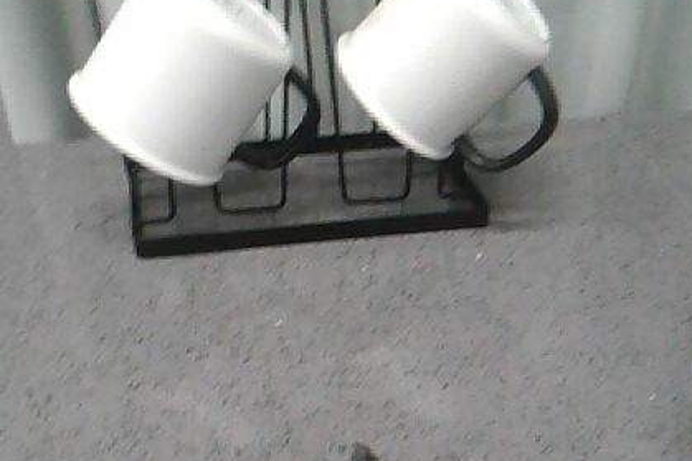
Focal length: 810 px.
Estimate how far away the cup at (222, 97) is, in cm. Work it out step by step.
True size ≈ 12.1 cm
Endpoints: (111, 24), (301, 149)
Size in the image = √((301 − 111)² + (149 − 24)²) = 227 px
Distance = focal length × true size ÷ size in the image = 810 × 12.1 ÷ 227 = 43.2 cm
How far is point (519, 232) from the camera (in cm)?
51.6
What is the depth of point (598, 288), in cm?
46.7
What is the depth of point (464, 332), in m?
0.43
